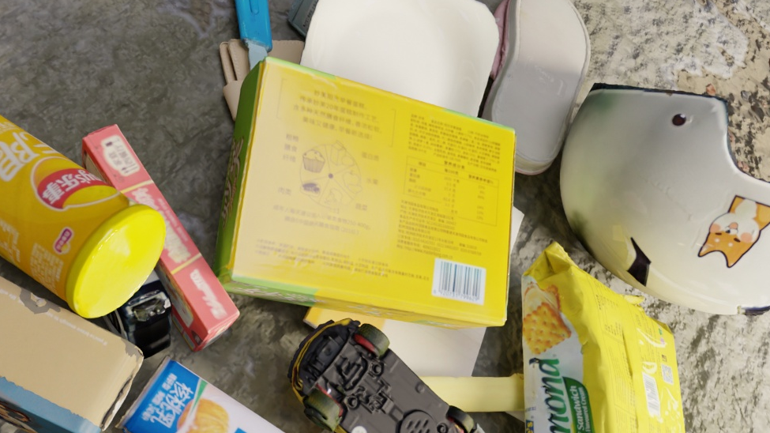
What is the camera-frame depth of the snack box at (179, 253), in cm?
49.3
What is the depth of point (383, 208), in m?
0.496
